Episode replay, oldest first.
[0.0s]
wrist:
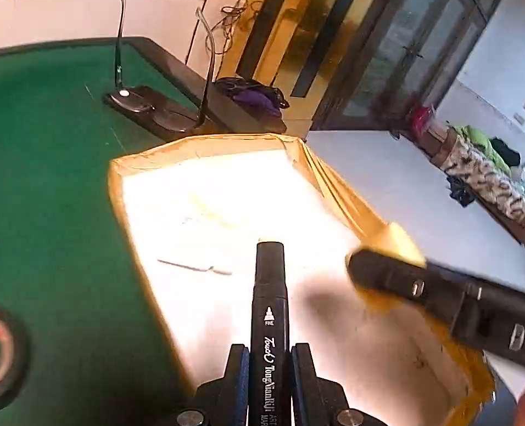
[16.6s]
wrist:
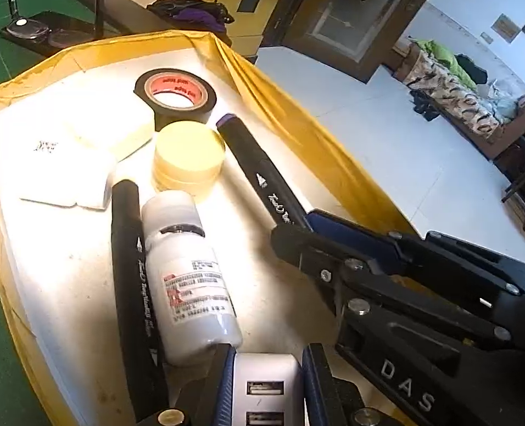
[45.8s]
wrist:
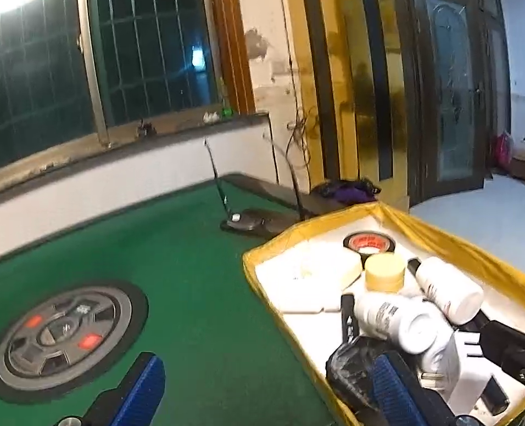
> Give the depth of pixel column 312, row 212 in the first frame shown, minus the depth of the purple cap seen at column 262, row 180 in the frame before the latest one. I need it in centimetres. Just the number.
13.5
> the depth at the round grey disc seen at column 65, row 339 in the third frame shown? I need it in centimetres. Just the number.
30.9
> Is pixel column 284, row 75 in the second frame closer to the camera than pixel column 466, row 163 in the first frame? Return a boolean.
true
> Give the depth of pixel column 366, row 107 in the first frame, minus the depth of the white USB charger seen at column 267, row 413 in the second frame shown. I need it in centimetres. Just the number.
282.7
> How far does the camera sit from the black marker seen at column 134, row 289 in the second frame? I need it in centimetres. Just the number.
13.8
